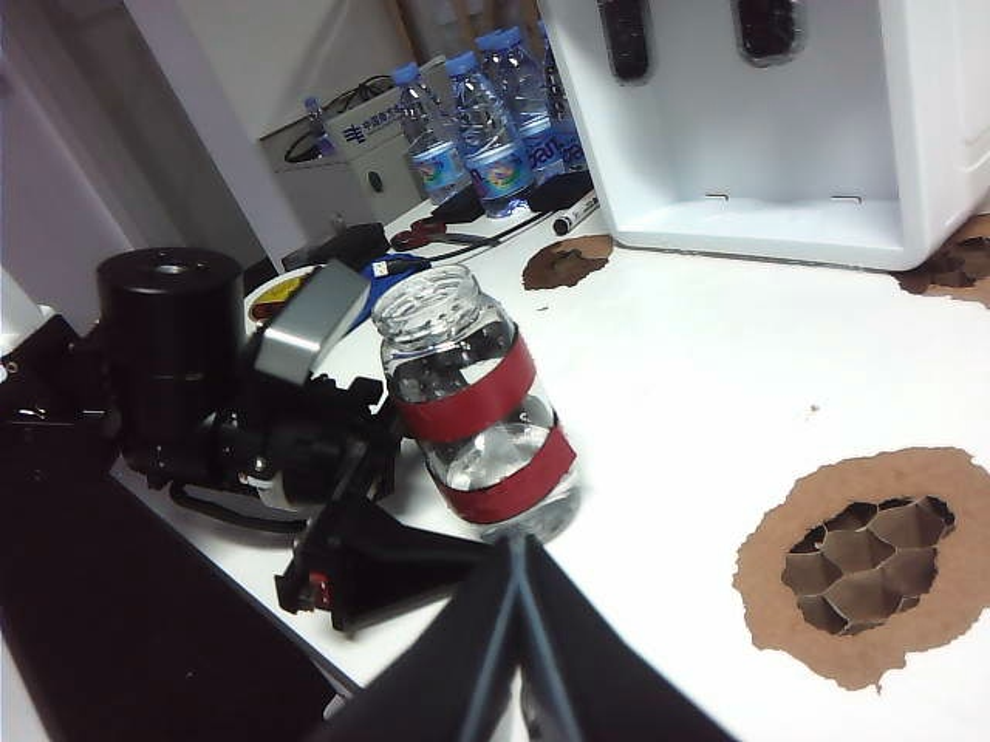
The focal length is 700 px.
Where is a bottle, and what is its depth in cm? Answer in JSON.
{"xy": [497, 163], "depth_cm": 74.4}
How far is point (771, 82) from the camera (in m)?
0.43
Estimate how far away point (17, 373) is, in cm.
33.9
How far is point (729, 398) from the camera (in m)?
0.36
